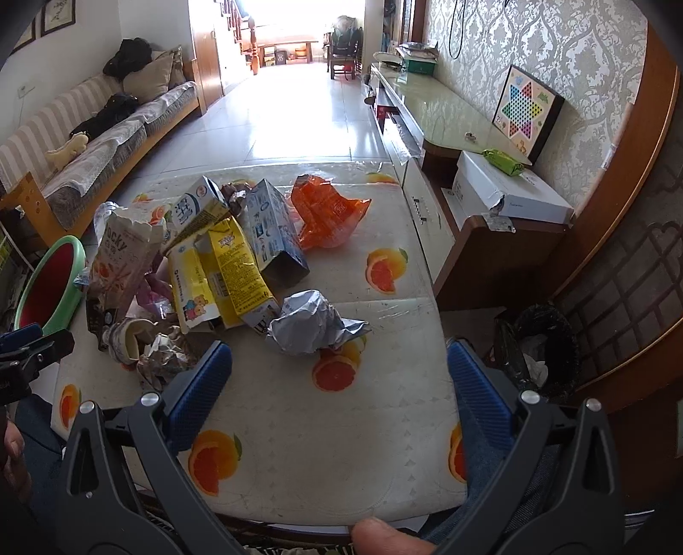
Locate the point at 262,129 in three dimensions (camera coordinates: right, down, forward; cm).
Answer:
(-54.1, -96.2, 159.8)

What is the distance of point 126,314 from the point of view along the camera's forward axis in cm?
25.2

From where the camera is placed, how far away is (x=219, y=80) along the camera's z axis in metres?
2.096

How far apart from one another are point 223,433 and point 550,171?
1.000m

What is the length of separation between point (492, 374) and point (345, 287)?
22.9cm

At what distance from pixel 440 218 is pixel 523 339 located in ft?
1.267

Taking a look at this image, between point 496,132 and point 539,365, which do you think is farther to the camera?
point 496,132

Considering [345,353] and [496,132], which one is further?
[496,132]

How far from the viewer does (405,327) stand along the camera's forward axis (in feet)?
0.889

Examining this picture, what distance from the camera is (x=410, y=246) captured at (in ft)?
1.121

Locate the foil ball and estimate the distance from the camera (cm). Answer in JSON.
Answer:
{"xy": [311, 320], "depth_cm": 21.5}

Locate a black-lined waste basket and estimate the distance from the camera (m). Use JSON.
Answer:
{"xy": [541, 350], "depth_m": 0.503}

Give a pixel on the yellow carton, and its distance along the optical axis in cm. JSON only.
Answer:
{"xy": [234, 269], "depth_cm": 24.3}

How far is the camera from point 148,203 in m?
0.406

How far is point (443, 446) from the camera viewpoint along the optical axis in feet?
0.627

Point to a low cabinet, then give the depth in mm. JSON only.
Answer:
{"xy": [448, 111], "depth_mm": 864}

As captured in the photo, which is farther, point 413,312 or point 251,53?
point 251,53

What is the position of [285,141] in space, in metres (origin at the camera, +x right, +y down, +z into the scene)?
(-0.336, -0.779, 1.465)

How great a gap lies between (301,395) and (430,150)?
2.322 ft

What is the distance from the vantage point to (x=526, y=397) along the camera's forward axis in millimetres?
62

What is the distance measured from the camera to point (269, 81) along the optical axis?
2633mm
